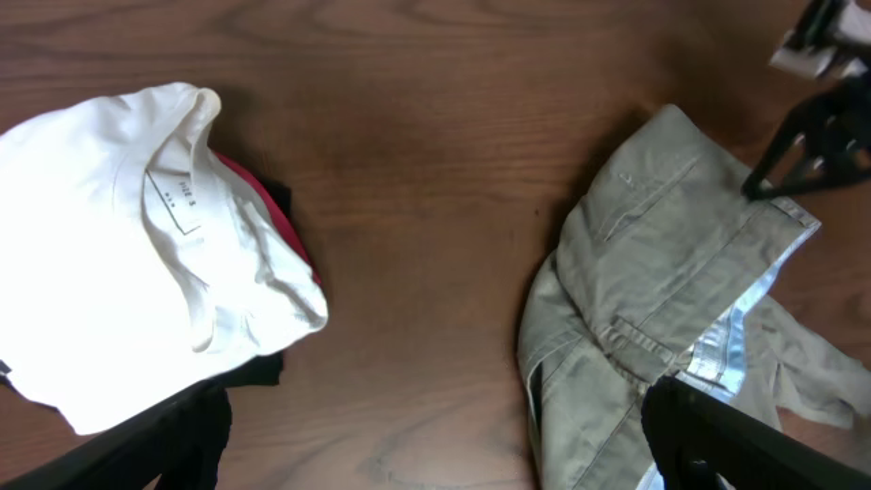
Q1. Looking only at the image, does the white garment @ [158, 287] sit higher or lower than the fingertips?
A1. higher

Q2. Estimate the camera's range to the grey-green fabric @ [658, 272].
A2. 37.9cm

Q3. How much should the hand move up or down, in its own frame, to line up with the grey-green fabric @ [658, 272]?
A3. down 11.6cm

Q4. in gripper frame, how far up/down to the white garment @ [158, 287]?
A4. down 7.4cm

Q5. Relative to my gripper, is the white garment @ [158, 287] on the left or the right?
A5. left

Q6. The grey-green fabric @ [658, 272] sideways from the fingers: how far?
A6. right 18.9cm

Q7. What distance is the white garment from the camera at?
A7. 27.7cm

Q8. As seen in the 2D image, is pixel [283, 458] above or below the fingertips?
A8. below

